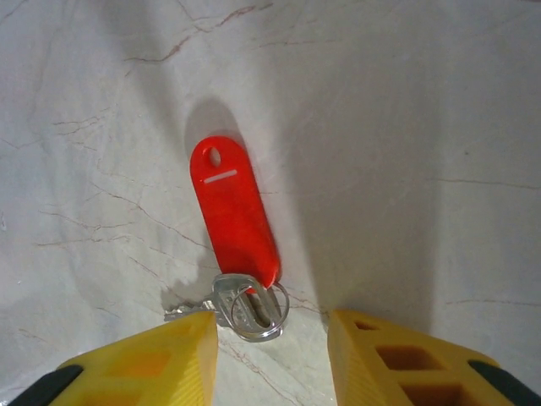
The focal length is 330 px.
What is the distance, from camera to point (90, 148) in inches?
5.17

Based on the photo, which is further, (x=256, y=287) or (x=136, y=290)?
(x=136, y=290)

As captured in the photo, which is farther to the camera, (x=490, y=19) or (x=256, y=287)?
(x=256, y=287)

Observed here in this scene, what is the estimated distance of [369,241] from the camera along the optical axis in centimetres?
8.3

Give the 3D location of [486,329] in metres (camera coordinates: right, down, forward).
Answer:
(0.050, 0.028, 0.074)

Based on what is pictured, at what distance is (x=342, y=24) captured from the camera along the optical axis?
0.247 ft

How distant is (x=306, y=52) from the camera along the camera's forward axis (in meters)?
0.08

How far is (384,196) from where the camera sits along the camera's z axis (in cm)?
7.9

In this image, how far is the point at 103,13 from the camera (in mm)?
112

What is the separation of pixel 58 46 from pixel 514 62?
5.79 inches

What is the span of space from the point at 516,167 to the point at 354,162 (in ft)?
0.11

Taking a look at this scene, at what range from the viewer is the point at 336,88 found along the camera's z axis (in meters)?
0.08

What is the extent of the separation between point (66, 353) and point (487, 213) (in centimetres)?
21.1

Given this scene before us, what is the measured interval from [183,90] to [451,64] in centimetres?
7.3

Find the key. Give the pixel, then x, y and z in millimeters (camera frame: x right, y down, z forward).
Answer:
(243, 244), at (-7, 12, 99)

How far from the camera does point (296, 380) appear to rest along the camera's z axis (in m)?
0.10

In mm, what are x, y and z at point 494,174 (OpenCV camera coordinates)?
(47, -6, 67)

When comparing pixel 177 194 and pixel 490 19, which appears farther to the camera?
pixel 177 194
